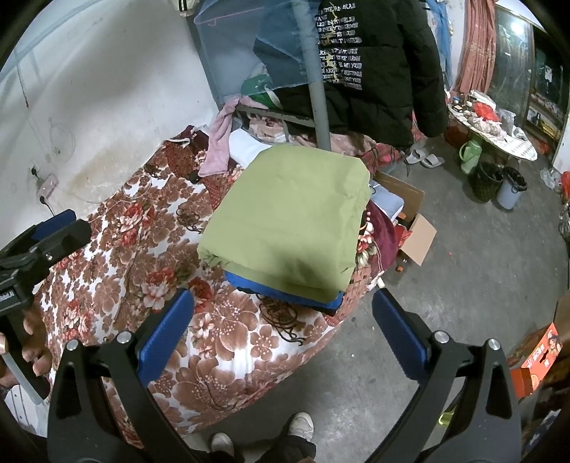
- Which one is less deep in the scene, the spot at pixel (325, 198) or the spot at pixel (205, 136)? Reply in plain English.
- That would be the spot at pixel (325, 198).
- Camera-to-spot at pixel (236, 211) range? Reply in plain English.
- Approximately 46.0 cm.
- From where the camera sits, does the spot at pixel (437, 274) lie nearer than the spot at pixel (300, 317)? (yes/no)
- No
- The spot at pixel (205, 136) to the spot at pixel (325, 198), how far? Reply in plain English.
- I get 93.9 cm.
